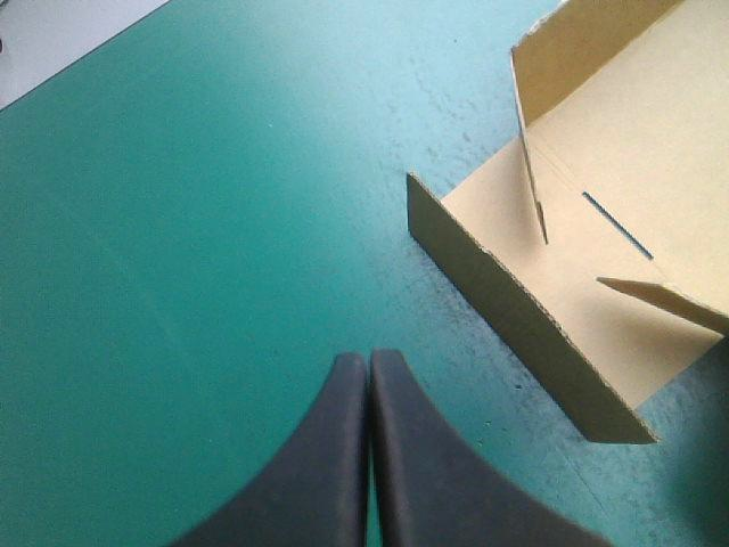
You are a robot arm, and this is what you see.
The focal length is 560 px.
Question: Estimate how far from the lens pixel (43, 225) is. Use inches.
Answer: 18.5 in

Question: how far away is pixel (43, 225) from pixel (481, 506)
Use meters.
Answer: 0.493 m

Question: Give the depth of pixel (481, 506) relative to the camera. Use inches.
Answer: 2.5 in

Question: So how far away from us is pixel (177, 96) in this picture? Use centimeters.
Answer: 46.7 cm

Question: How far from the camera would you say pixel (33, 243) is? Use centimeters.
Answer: 47.0 cm

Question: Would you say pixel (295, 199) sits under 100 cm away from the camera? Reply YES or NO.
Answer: YES

